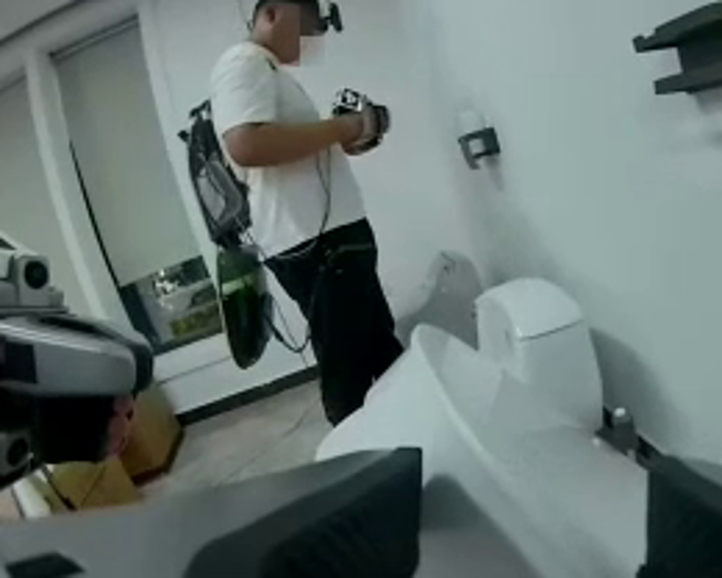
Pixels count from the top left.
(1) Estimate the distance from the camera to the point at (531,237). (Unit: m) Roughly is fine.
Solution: 1.4 m, roughly.
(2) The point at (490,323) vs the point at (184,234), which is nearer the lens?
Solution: Should be the point at (490,323).
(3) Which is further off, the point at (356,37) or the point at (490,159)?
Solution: Looks like the point at (356,37).
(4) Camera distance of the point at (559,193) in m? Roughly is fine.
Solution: I'd say 1.0 m.
